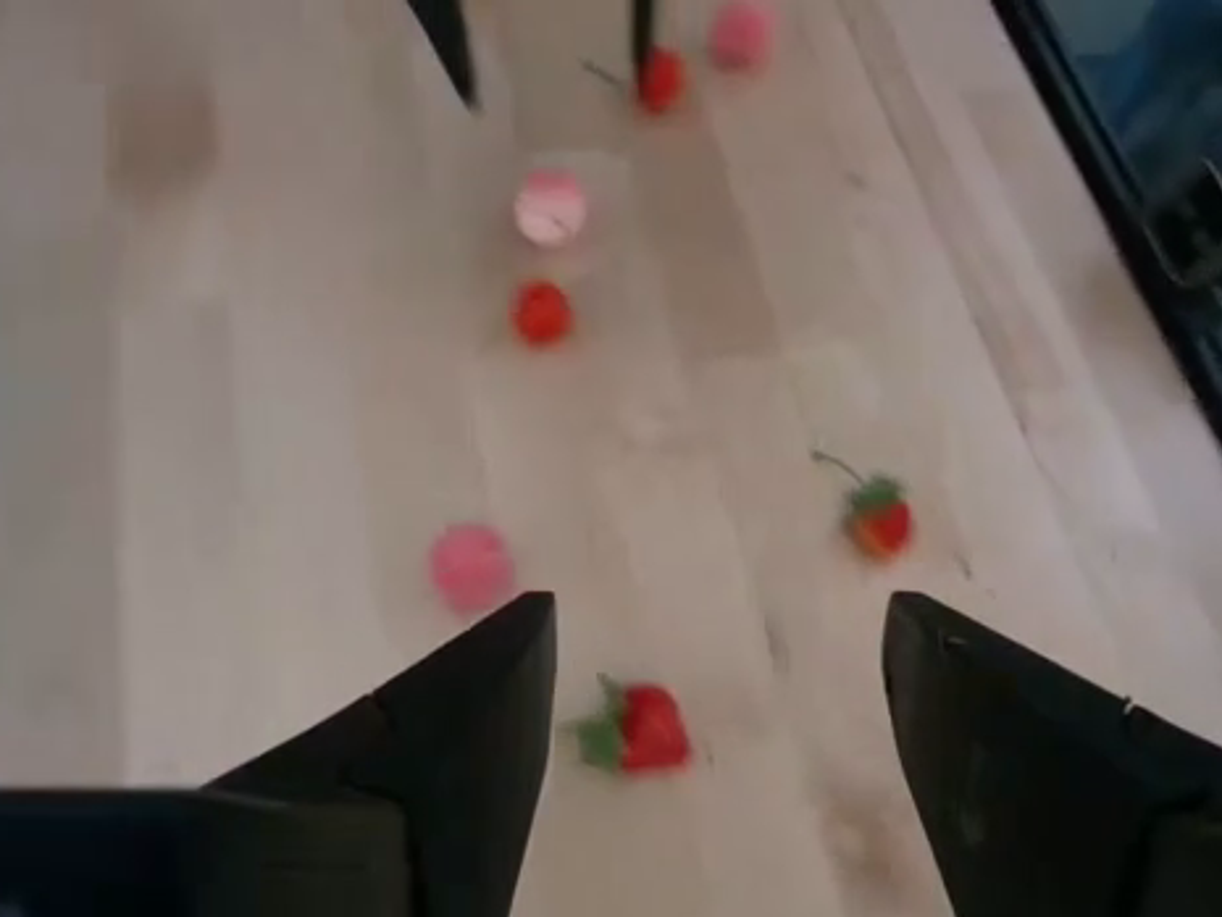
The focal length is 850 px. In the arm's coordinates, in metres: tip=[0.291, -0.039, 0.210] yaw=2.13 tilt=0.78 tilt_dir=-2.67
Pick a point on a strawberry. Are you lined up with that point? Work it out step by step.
Strawberry: at (634, 739)
Spot straight below the gripper: (630, 777)
Offset right in the picture: about 0.000 m
Offset up in the picture: about 0.012 m
Picture right, in the arm's axes = (cos(yaw), sin(yaw)) = (cos(2.13), sin(2.13)) = (-0.531, 0.848)
Picture up, in the arm's axes = (-sin(yaw), cos(yaw)) = (-0.848, -0.531)
Move = offset right * picture right + offset up * picture up = 0.000 * (-0.531, 0.848) + 0.012 * (-0.848, -0.531) = (-0.010, -0.006) m
Target = tip + move = (0.291, -0.039) + (-0.010, -0.006) = (0.281, -0.045) m
Length of the move = sqrt((-0.010)^2 + (-0.006)^2) = 0.012 m
Lined up (within 0.02 m)? 0.012 < 0.02, so yes
